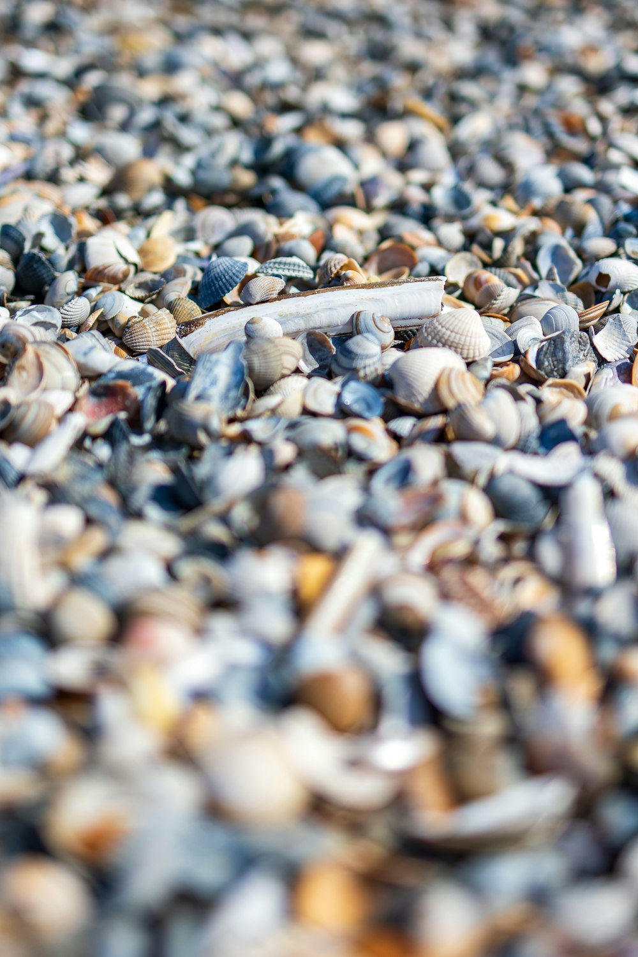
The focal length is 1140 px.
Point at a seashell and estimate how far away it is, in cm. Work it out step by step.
Position in the image: (322, 311)
Opposite edges: (179, 332), (441, 292)
Size in pixels = √((441 − 179)² + (332 − 292)²) = 265 px
Actual size ≈ 11.5 cm
Distance = focal length × actual size / size in pixels = 1140 × 11.5 / 265 = 49.5 cm
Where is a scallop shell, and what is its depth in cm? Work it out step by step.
Position in the image: (456, 333)
Opposite edges: (420, 326), (489, 340)
Size in pixels = √((489 − 420)² + (340 − 326)²) = 70 px
Actual size ≈ 2.9 cm
Distance = focal length × actual size / size in pixels = 1140 × 2.9 / 70 = 47.2 cm
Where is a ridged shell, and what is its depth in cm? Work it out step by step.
Position in the image: (422, 375)
Opposite edges: (398, 398), (450, 349)
Size in pixels = √((450 − 398)² + (398 − 349)²) = 71 px
Actual size ≈ 2.8 cm
Distance = focal length × actual size / size in pixels = 1140 × 2.8 / 71 = 45.0 cm
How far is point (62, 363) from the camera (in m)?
0.452
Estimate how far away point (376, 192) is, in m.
0.626
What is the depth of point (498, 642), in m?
0.368
